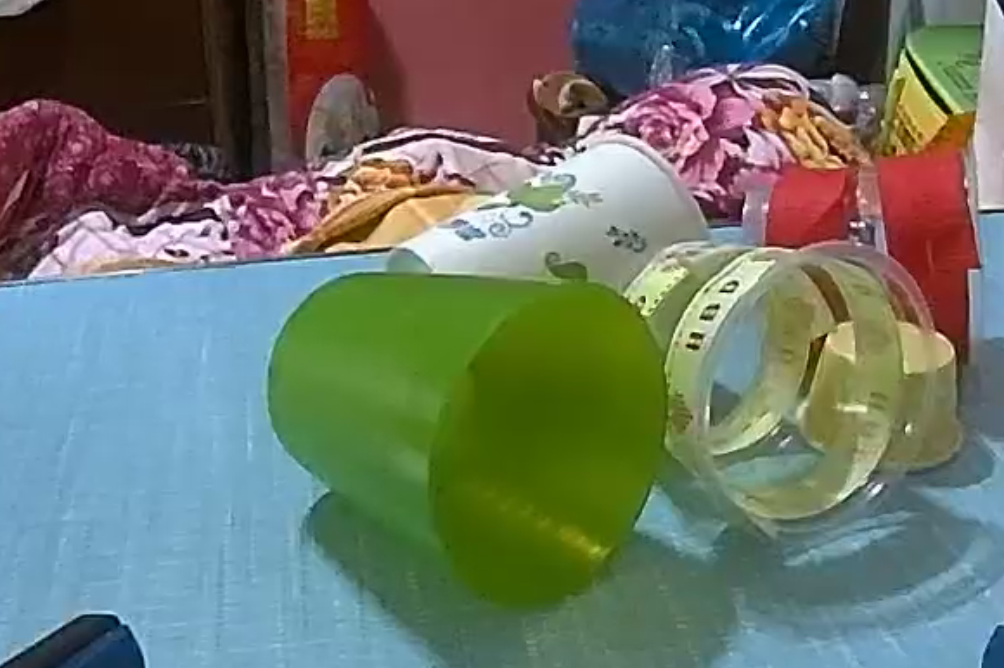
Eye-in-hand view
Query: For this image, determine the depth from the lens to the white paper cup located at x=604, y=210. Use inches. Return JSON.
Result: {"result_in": 14.9}
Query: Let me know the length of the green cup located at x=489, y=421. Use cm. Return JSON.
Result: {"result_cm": 9.5}
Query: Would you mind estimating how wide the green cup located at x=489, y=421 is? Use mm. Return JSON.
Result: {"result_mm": 65}
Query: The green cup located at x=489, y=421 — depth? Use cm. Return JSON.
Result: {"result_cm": 27.4}
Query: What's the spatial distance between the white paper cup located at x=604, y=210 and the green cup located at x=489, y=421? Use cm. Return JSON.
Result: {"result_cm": 12.1}
